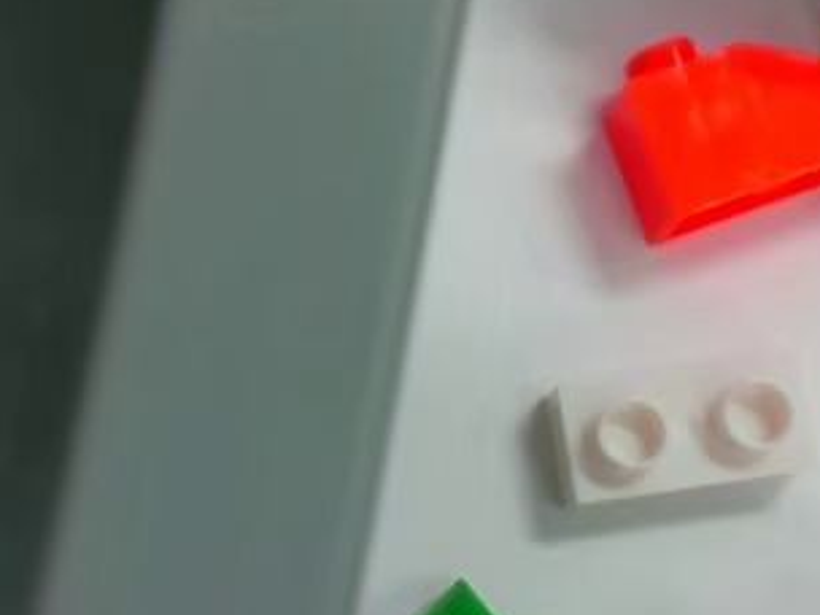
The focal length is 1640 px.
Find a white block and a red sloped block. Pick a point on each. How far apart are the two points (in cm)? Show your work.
White block: at (699, 424), depth ≈ 20.9 cm
Red sloped block: at (729, 130), depth ≈ 20.8 cm
Offset in the image plane ≈ 3.7 cm
Depth offset = 20.9 − 20.8 = 0.1 cm
Total distance = √(offset in the image plane² + depth offset²) = √(3.7² + 0.1²) = 3.7 cm
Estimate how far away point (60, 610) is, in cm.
5.7
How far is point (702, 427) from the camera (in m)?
0.209
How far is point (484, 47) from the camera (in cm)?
22.3
